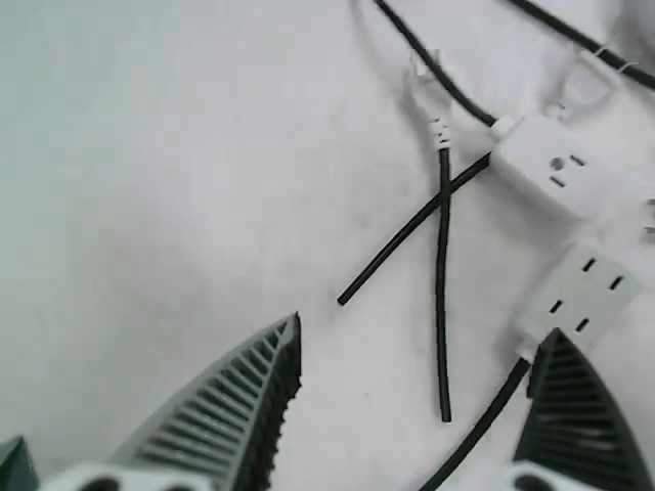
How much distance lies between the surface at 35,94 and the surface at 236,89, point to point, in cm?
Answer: Approx. 12 cm
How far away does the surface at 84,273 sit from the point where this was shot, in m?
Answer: Approx. 0.24 m
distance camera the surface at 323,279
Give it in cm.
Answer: Approx. 21 cm
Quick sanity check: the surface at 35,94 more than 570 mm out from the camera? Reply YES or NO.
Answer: NO
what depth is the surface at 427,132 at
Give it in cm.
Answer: Approx. 21 cm
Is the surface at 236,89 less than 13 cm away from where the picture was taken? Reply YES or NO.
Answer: NO
